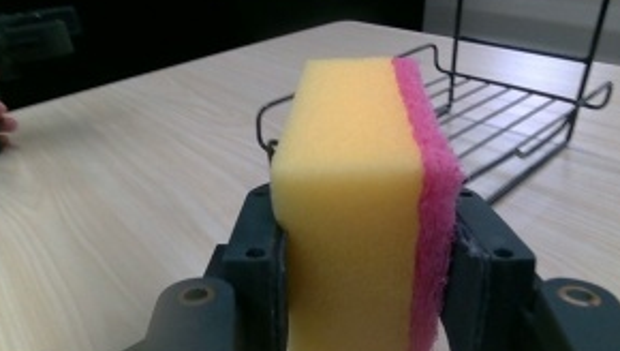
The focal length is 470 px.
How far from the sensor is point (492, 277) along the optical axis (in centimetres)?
6.7

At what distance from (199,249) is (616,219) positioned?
240 mm

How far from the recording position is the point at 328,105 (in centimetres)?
8.7

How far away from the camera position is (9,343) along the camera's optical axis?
0.218 m

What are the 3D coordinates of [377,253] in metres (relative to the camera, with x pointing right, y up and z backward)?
(0.011, -0.013, -0.074)

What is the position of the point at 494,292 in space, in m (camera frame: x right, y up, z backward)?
(0.027, -0.017, -0.068)

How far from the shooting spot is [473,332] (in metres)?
0.071

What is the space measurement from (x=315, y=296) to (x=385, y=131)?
0.101ft

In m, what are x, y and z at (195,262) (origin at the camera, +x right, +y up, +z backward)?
(-0.064, -0.048, -0.259)

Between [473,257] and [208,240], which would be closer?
[473,257]

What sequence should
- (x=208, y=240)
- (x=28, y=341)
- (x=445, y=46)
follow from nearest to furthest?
(x=28, y=341), (x=208, y=240), (x=445, y=46)

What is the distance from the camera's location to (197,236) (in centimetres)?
28.0

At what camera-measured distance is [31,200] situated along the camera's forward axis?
1.095 ft

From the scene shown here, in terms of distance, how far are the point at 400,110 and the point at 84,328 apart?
206 mm

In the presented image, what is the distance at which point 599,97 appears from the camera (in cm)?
41.5

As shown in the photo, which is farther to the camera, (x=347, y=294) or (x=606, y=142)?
(x=606, y=142)

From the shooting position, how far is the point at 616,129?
35.6cm

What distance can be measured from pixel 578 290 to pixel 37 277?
0.899ft

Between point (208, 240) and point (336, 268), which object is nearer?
point (336, 268)

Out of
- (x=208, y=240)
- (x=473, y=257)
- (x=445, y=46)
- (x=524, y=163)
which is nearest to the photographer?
(x=473, y=257)

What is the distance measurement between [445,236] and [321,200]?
0.81 inches

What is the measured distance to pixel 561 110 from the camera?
0.395m

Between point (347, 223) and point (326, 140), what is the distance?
0.014 meters
